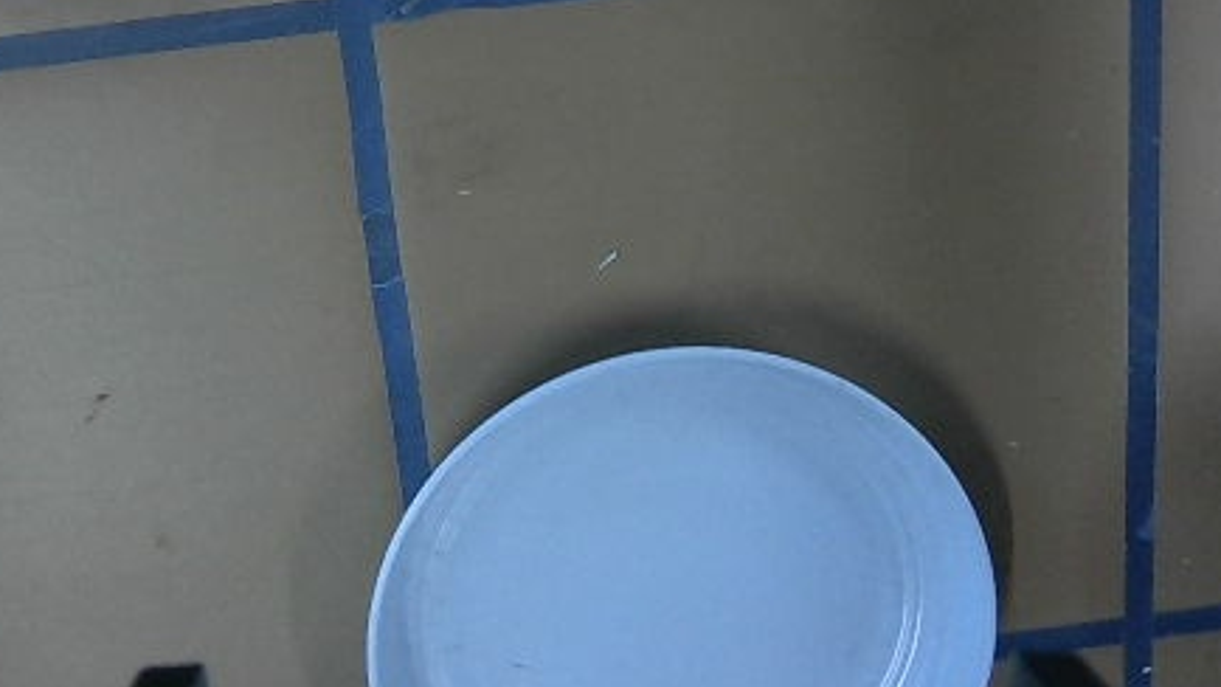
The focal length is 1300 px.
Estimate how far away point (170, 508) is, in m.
0.42
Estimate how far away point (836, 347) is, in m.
0.42
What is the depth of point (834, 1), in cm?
39.2
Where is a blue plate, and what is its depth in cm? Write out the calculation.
Location: (685, 609)
Edges: (369, 619), (997, 619)
Apparent size = 997 − 369 = 628 px
Physical size ≈ 20.0 cm
Distance = focal length × physical size / apparent size = 1300 × 20.0 / 628 = 41.4 cm
